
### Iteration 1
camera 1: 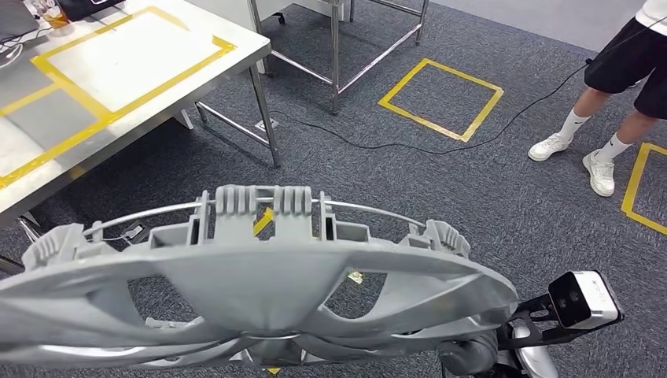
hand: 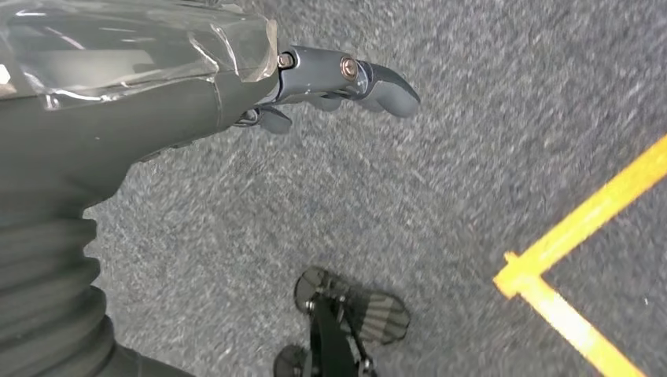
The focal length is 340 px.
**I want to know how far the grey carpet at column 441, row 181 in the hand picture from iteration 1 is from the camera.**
roughly 48.5 cm

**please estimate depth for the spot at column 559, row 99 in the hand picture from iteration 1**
roughly 44.7 cm


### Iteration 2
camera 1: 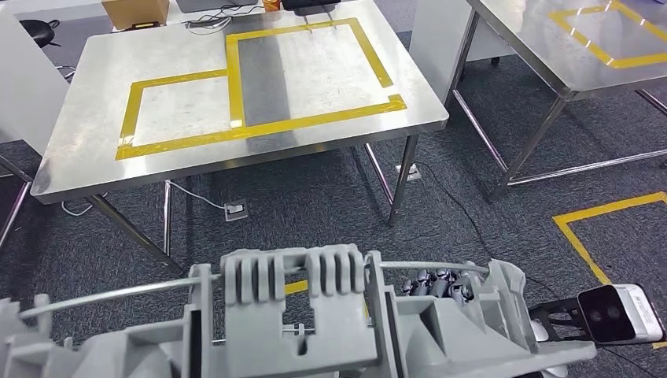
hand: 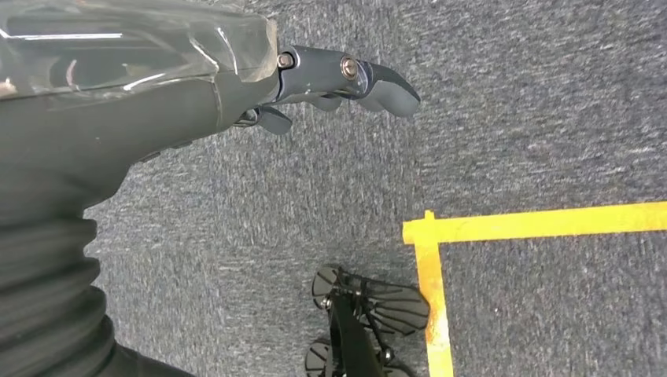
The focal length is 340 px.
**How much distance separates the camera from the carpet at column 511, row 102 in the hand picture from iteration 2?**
roughly 44.5 cm

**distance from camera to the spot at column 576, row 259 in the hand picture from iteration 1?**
roughly 43.4 cm

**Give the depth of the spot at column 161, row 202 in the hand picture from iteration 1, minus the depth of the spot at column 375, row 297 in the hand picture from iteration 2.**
12.2 cm

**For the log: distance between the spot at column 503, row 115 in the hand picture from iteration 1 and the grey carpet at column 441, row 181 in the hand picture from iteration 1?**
roughly 12.1 cm

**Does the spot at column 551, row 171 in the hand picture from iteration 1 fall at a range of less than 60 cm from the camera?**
yes

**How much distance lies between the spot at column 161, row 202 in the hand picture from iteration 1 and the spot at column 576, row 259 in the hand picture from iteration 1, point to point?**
roughly 65.6 cm

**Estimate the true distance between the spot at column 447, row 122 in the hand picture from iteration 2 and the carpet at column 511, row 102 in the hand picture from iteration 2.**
roughly 8.4 cm

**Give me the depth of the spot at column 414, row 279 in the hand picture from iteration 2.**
roughly 48.7 cm

